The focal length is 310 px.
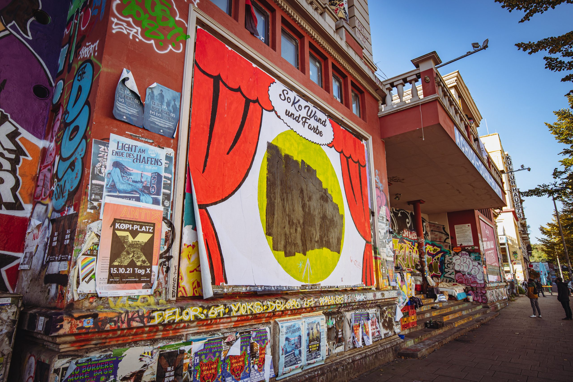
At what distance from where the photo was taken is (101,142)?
118 inches

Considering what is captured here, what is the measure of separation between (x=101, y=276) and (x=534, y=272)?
139ft

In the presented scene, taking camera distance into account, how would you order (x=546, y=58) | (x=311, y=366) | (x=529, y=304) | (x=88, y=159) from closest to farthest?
(x=88, y=159)
(x=311, y=366)
(x=546, y=58)
(x=529, y=304)

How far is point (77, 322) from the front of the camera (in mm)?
2428

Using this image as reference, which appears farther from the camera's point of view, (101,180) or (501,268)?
(501,268)

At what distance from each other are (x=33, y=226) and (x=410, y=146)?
830 cm

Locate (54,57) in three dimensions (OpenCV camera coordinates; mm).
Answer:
(-2870, -1652, 3850)

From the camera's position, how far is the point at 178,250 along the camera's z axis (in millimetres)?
3400

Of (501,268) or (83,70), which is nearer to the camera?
(83,70)

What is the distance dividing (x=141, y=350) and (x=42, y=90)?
3.17m

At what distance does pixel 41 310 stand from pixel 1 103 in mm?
2195

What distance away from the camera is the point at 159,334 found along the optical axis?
2.96 m

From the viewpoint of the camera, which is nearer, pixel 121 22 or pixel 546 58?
pixel 121 22

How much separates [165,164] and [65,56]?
1.92 metres

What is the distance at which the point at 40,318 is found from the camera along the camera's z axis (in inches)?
97.5

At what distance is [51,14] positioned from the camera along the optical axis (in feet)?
12.7

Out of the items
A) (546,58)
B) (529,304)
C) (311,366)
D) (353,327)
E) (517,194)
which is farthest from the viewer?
(517,194)

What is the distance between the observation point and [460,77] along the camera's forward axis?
13.5 metres

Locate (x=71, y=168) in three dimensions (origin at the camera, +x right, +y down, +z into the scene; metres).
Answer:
(-2.09, -0.22, 3.01)

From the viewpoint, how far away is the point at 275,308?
13.6 feet

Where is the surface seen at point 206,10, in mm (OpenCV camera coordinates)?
(-1126, -2533, 4348)

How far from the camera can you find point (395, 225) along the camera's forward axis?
13578 mm

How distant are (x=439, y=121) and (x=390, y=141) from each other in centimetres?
135
